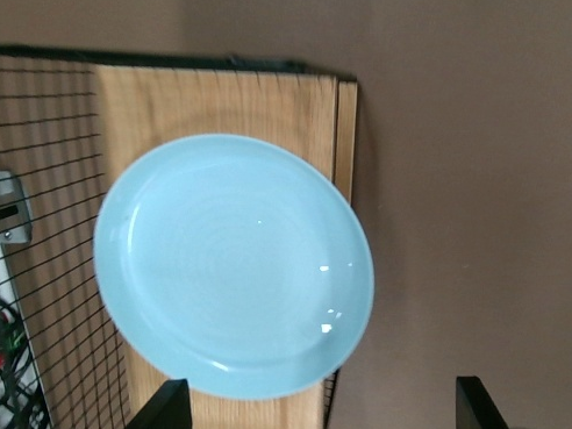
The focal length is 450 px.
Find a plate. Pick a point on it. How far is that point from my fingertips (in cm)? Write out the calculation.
Where the fingertips would meet: pixel (323, 385), depth ≈ 16.4 cm
Plate: pixel (235, 265), depth ≈ 29.2 cm
Forward = object depth - fingertip depth = 29.2 - 16.4 = 12.8 cm
Right of the fingertips ≈ -6.5 cm
Down from the fingertips ≈ -3.1 cm
Straight-line distance = √(forward² + right² + down²) = √(12.8² + (-6.5)² + (-3.1)²) = 14.7 cm
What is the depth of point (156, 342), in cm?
30.6
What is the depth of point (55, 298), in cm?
53.3
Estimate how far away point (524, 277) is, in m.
0.467
